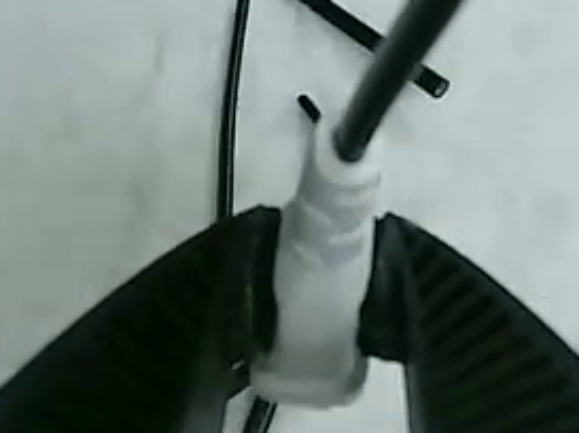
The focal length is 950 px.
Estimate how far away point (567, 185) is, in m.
0.233
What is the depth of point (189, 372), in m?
0.102
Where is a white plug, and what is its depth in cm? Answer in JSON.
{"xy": [308, 327], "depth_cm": 12.7}
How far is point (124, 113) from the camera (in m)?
0.257
